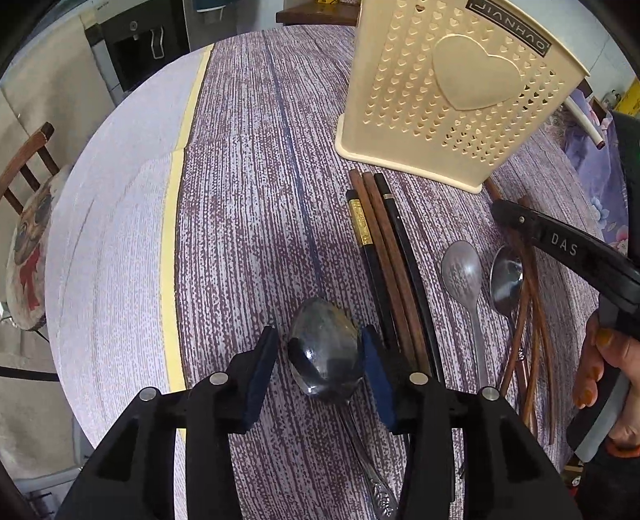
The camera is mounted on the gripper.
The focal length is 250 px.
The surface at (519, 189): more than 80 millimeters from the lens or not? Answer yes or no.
Yes

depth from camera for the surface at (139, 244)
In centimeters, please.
13.6 centimeters

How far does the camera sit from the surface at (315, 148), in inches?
7.0 inches

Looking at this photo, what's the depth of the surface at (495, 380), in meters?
0.123 meters

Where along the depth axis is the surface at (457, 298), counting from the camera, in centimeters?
13.7 centimeters

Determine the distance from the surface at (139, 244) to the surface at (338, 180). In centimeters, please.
14.5 centimeters

